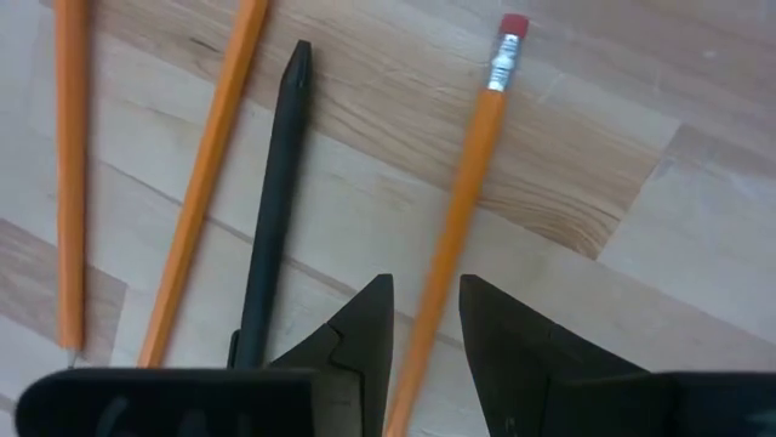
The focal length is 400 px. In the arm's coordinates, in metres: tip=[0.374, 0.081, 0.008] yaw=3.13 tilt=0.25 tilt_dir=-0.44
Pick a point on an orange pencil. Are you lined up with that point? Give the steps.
Orange pencil: pixel (455, 231)
Spot straight below the gripper: (436, 267)
Gap right in the picture ≈ 0.006 m
Gap up in the picture ≈ 0.012 m
Picture right, in the arm's axes = (cos(yaw), sin(yaw)) = (cos(3.13), sin(3.13)) = (-1.000, 0.012)
Picture up, in the arm's axes = (-sin(yaw), cos(yaw)) = (-0.012, -1.000)
Move = gap right * picture right + gap up * picture up = 0.006 * (-1.000, 0.012) + 0.012 * (-0.012, -1.000) = (-0.006, -0.012) m
Target = tip + move = (0.374, 0.081) + (-0.006, -0.012) = (0.368, 0.069) m
Distance to move = sqrt((-0.006)^2 + (-0.012)^2) = 0.013 m
Lined up (within 0.02 m)? 0.013 < 0.02, so yes
